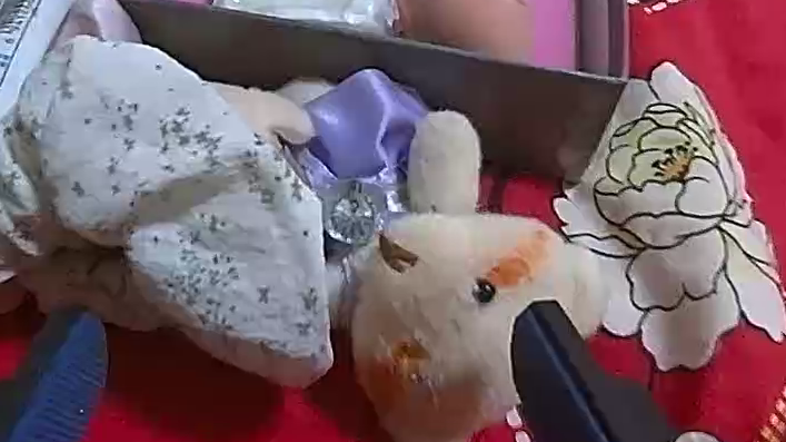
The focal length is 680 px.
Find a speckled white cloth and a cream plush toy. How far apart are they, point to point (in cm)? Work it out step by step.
Speckled white cloth: pixel (138, 200), depth ≈ 11.8 cm
Cream plush toy: pixel (446, 281), depth ≈ 13.3 cm
Difference in the image plane ≈ 6.0 cm
Depth difference = 13.3 − 11.8 = 1.5 cm
Distance = √(difference in the image plane² + depth difference²) = √(6.0² + 1.5²) = 6.2 cm
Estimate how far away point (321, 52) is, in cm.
18.2
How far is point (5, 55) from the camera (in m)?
0.155
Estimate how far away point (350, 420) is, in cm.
15.2
